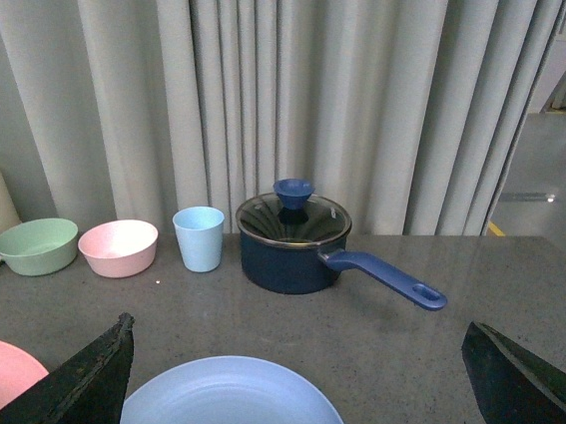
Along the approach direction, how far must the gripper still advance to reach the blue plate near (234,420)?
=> 17.4 centimeters forward.
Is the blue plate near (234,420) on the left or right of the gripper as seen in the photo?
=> Left.
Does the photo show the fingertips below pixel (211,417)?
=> No.
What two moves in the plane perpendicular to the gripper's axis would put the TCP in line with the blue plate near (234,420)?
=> 3.7 centimeters left / 27.5 centimeters down.
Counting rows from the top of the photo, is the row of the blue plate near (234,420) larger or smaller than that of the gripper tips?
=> Larger.
